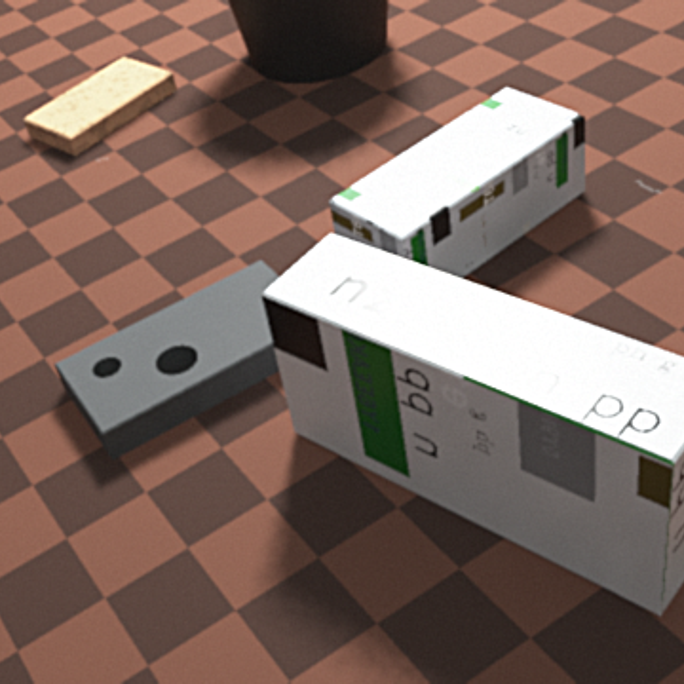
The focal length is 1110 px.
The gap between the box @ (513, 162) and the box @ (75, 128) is 14 cm.
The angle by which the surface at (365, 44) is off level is 82 degrees.
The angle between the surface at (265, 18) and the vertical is 8 degrees.
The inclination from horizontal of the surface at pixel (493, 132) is 0 degrees.
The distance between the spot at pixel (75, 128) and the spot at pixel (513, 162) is 19 cm.
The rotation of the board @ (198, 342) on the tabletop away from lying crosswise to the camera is 33 degrees.
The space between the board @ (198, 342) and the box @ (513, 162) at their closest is 2 cm.
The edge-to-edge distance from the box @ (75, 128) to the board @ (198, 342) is 12 cm.
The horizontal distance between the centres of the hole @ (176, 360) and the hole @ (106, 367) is 2 cm.
